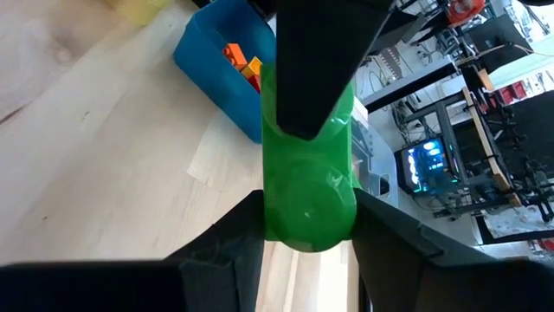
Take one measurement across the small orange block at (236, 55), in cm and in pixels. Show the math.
Real span ≈ 3.5 cm
Edges: (227, 45), (244, 65)
Span in pixels = √((244 − 227)² + (65 − 45)²) = 26 px
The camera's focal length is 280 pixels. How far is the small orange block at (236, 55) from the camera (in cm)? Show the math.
Depth = focal length × real span ÷ span in pixels = 280 × 3.5 ÷ 26 = 37.7 cm
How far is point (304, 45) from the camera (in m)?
0.072
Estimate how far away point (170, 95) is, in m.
0.330
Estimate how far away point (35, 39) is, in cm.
25.0
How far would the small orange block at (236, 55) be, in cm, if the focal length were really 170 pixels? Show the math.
Depth = focal length × real span ÷ span in pixels = 170 × 3.5 ÷ 26 = 22.9 cm
